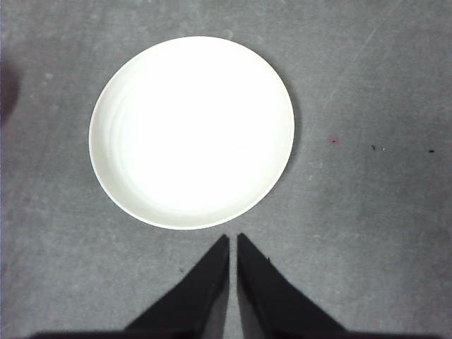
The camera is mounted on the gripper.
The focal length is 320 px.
Question: I'm wondering whether the white plate @ (x=192, y=126) is less wide than 120 millimetres.
Options: Yes | No
Answer: No

